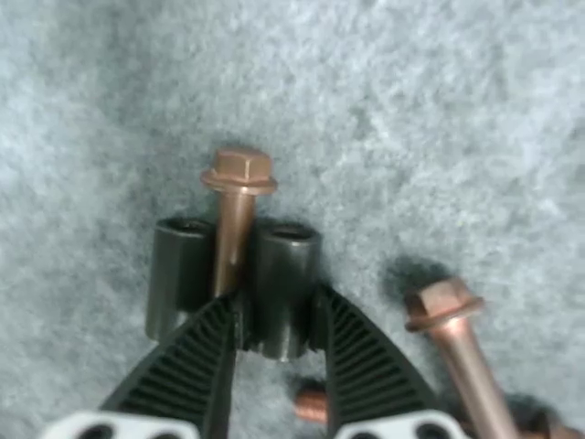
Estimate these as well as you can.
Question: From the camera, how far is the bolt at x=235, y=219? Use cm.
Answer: 11.1 centimetres

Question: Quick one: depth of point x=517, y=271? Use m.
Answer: 0.103 metres

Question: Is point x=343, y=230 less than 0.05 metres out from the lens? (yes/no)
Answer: No

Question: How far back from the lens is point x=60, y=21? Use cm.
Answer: 11.4 centimetres

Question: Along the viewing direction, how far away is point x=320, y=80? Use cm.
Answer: 10.3 centimetres

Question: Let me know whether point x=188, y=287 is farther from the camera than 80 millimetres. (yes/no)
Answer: Yes

